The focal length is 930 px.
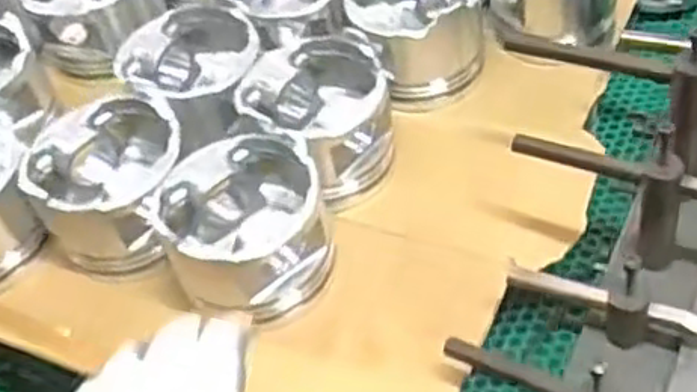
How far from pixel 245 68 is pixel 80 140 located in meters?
0.122

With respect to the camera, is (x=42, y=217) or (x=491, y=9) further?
(x=491, y=9)

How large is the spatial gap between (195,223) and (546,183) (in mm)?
245

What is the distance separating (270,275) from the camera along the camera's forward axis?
57.5cm

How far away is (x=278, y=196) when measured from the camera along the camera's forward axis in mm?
637

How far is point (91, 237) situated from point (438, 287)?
0.231 meters

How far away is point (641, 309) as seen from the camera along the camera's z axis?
51.1 centimetres

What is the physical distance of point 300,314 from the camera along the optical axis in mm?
617

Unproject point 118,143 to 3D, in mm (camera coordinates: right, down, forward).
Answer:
(-166, -38, 690)

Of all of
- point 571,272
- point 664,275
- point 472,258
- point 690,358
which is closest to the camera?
point 690,358

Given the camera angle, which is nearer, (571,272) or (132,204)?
(132,204)

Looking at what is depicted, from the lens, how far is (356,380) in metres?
0.573

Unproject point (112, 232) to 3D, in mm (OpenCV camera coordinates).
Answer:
(-152, 24, 621)

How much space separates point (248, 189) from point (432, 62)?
7.39 inches

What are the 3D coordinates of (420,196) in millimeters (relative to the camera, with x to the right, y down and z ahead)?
(51, 1, 660)

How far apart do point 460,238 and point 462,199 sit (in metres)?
0.033

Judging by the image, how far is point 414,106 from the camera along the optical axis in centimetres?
72.0

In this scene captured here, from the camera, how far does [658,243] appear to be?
0.543m

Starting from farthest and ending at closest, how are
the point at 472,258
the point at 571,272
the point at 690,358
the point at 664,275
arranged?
the point at 571,272, the point at 472,258, the point at 664,275, the point at 690,358

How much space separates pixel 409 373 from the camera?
0.573m

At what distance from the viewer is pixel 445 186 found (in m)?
0.659

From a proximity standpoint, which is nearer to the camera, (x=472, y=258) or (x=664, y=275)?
(x=664, y=275)

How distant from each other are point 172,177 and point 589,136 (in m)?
0.305
